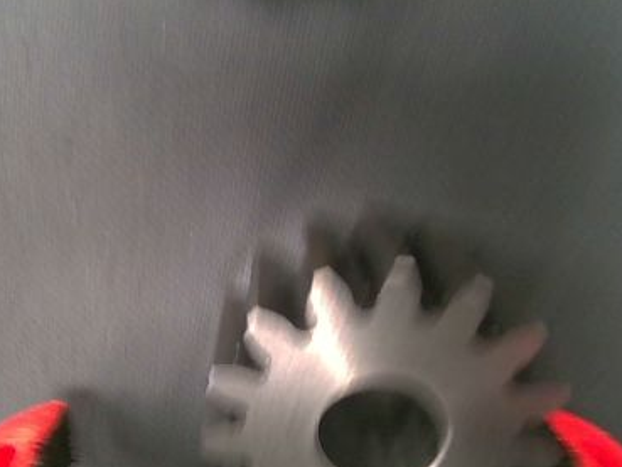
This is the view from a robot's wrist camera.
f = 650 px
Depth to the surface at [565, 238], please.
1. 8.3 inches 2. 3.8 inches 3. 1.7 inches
2. 3.8 inches
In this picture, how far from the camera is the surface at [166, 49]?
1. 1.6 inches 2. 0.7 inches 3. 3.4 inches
3. 3.4 inches
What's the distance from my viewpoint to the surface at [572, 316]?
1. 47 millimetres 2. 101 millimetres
2. 101 millimetres
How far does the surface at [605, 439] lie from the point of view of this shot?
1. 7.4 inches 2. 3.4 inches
2. 3.4 inches
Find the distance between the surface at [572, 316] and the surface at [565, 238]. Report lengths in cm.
1.2 centimetres
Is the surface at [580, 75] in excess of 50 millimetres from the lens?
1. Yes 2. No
1. Yes
